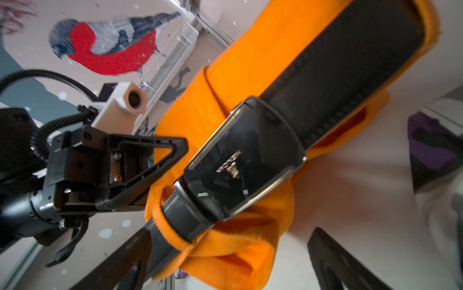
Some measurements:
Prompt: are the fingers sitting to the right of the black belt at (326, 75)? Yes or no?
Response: No.

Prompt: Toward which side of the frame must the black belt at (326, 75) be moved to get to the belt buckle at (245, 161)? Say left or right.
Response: Left.

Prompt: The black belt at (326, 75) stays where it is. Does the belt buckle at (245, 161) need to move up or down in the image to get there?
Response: Up.

